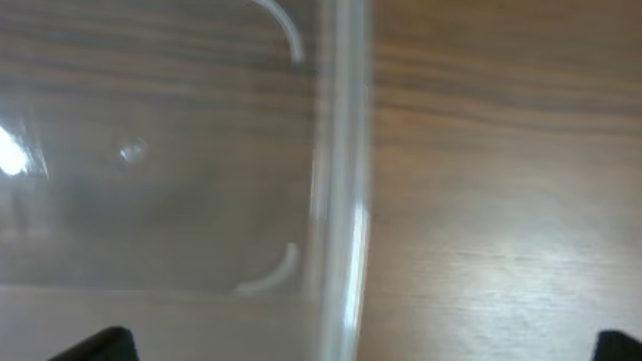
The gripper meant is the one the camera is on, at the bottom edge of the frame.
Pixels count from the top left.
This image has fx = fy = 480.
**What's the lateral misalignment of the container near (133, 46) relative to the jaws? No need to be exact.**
Left: 4 inches.

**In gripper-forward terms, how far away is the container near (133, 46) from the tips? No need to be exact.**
Approximately 5 inches.

